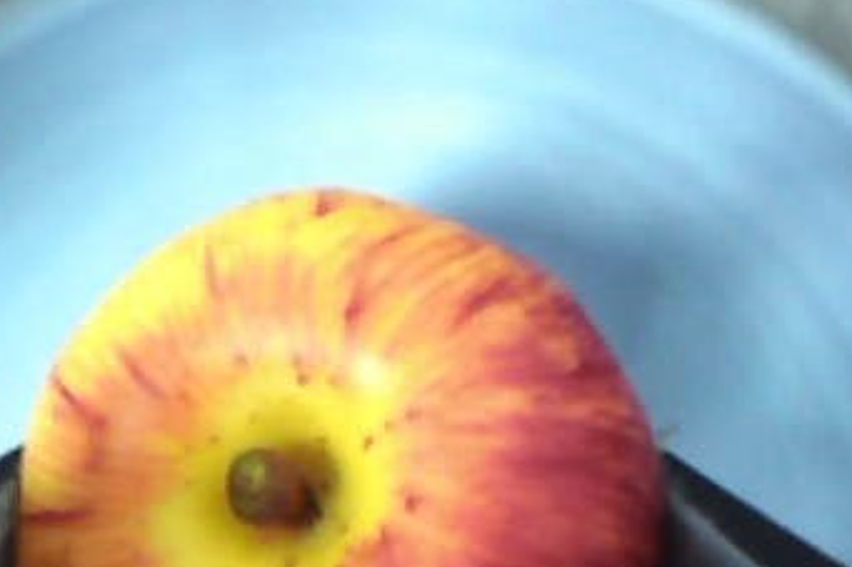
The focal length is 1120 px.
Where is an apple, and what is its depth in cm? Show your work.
Position in the image: (343, 478)
Opposite edges: (21, 525), (660, 525)
Size in the image = 660 - 21 = 639 px
Actual size: about 6.3 cm
Depth = focal length * actual size / size in the image = 1120 * 6.3 / 639 = 11.0 cm
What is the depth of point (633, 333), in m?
0.17
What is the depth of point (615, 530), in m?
0.11
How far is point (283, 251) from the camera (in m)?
0.11
